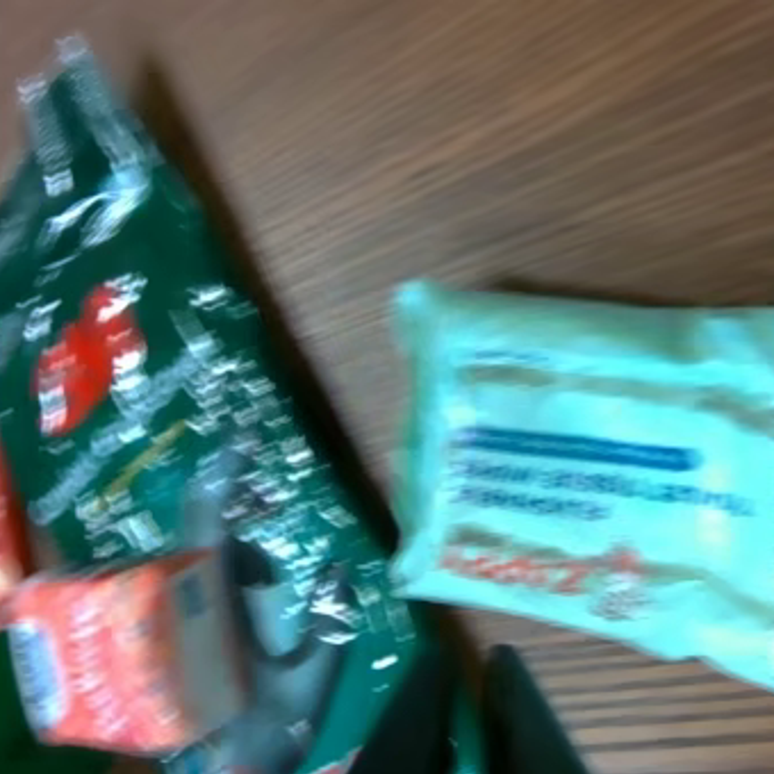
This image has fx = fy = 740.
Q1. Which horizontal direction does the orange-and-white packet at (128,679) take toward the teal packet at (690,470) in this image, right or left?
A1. Right.

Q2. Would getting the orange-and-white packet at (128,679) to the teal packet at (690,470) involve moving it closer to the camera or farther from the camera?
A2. Closer.

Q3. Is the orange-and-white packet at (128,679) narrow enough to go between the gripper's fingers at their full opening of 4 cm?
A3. No.

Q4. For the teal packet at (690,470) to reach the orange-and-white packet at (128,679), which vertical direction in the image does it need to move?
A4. Down.

